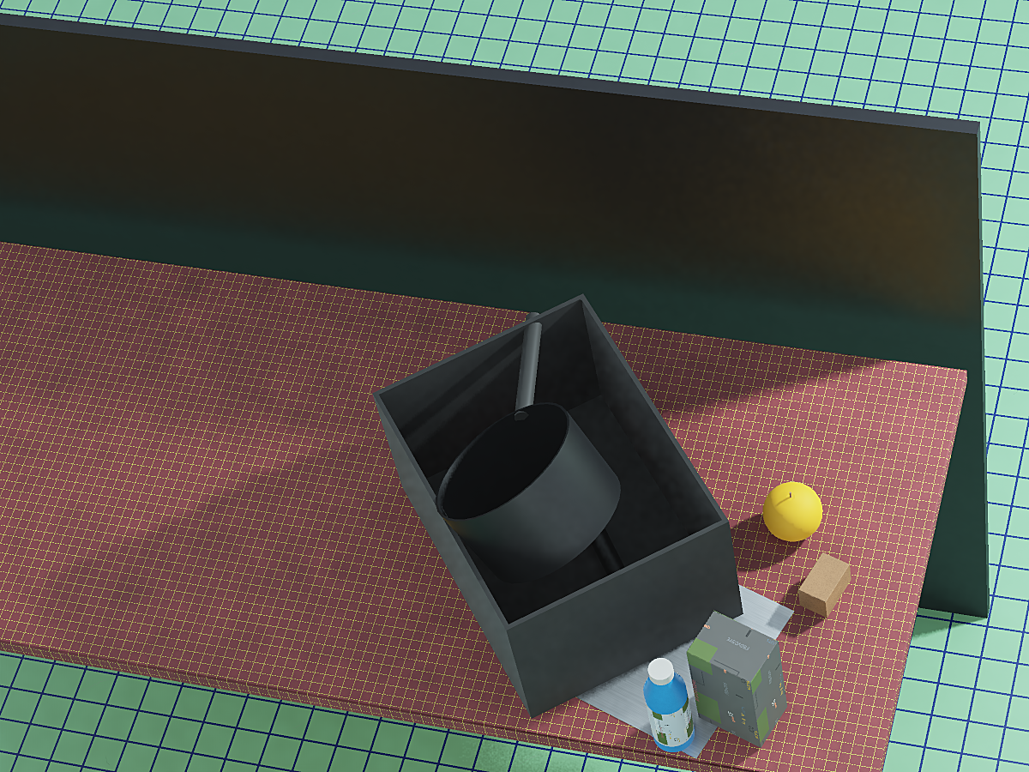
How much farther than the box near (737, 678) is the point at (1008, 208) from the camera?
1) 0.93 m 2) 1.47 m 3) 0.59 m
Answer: 2)
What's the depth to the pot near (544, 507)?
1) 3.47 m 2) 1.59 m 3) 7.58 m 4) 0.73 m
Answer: 1)
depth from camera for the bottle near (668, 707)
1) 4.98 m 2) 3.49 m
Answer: 2)
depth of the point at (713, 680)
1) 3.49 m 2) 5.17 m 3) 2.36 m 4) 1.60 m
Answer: 1)
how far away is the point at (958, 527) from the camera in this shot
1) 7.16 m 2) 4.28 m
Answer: 2)
